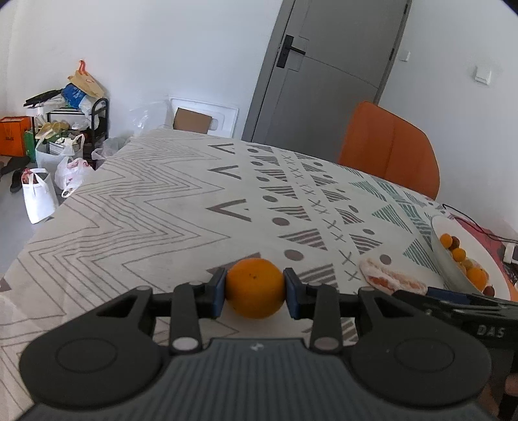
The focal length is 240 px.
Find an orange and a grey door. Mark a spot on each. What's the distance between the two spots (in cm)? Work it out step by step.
Orange: at (256, 288), depth ≈ 12.4 cm
Grey door: at (327, 71), depth ≈ 133.5 cm
Difference across the image ≈ 109.8 cm
Depth difference = 133.5 − 12.4 = 121.1 cm
Distance = √(difference across the image² + depth difference²) = √(109.8² + 121.1²) = 163.5 cm
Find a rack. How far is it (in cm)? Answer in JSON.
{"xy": [93, 121], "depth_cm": 118.6}
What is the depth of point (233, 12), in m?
1.072
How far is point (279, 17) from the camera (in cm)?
110.2
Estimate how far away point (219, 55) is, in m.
1.243
